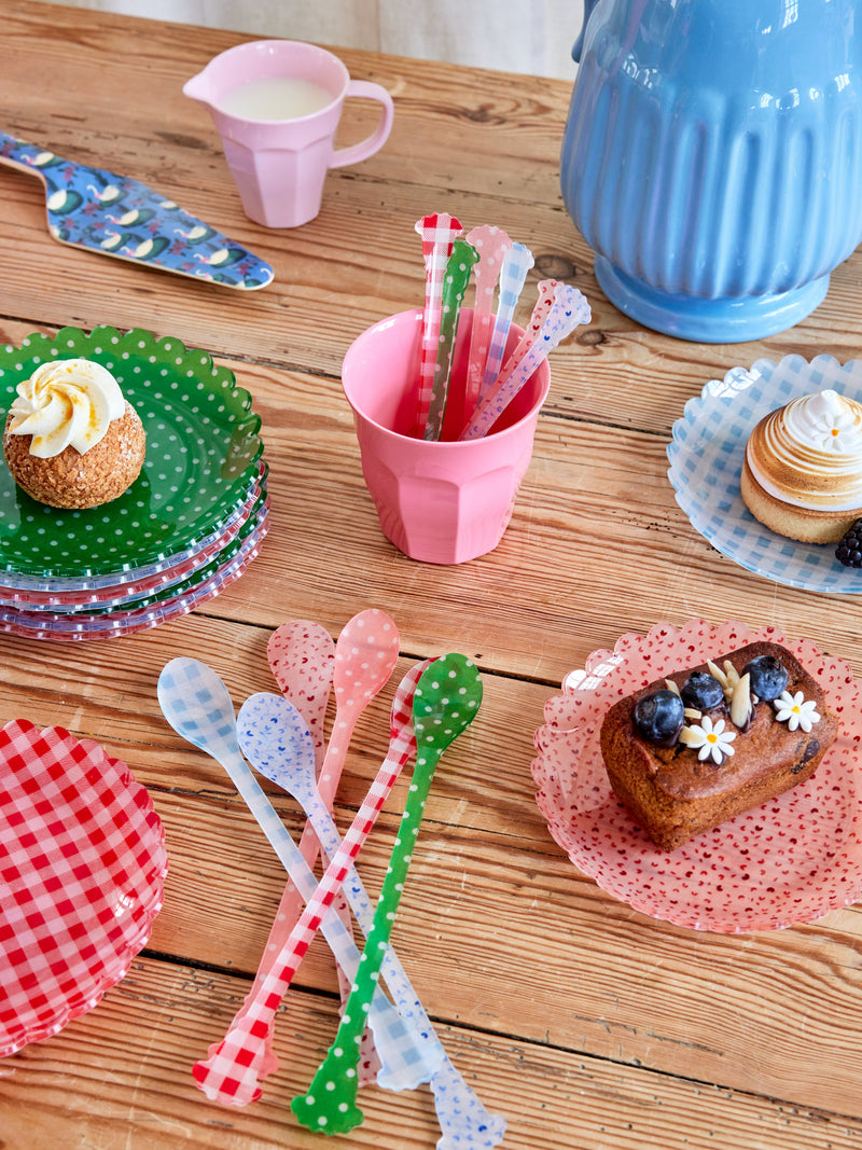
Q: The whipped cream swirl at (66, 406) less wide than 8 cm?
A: yes
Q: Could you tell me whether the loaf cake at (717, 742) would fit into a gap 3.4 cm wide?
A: no
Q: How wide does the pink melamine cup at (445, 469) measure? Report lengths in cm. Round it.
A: approximately 8 cm
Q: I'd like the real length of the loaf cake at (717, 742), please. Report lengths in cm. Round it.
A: approximately 9 cm
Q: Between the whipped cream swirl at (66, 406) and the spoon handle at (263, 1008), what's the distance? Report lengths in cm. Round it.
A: approximately 27 cm
